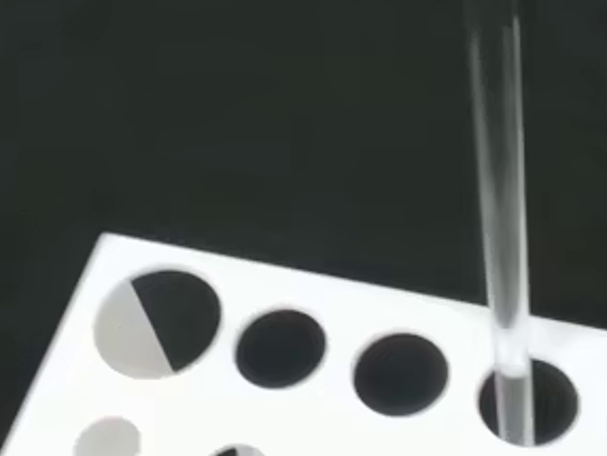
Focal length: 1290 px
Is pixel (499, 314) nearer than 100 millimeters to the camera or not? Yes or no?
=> No.
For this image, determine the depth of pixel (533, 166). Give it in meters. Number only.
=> 0.425
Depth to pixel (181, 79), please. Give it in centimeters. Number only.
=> 46.4
